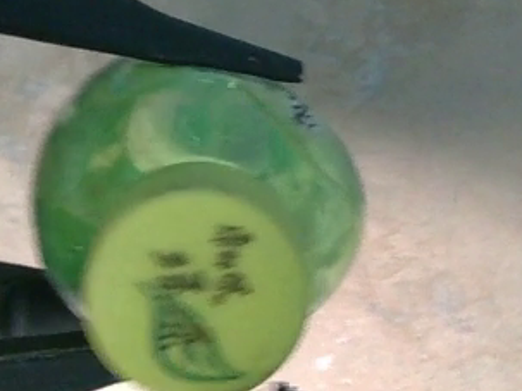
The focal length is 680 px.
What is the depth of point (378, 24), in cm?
31.4
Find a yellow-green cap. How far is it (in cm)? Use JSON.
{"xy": [197, 283], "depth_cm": 8.5}
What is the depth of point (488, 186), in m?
0.29
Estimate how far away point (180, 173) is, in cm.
8.8
